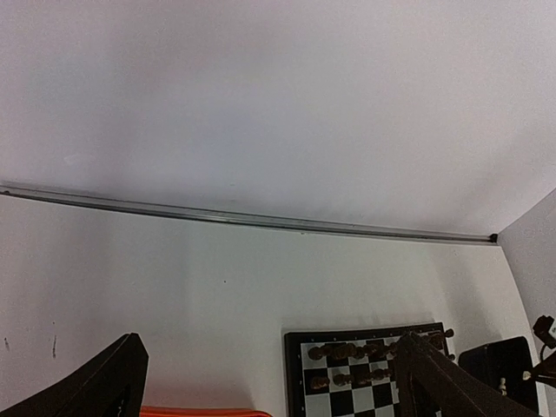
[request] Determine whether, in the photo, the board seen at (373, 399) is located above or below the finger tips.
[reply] Below.
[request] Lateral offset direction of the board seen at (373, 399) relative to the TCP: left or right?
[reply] right
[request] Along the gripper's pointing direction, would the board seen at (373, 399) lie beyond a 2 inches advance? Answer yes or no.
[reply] Yes.
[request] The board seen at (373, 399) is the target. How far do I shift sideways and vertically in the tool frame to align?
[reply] 5.2 inches right / 10.5 inches down.
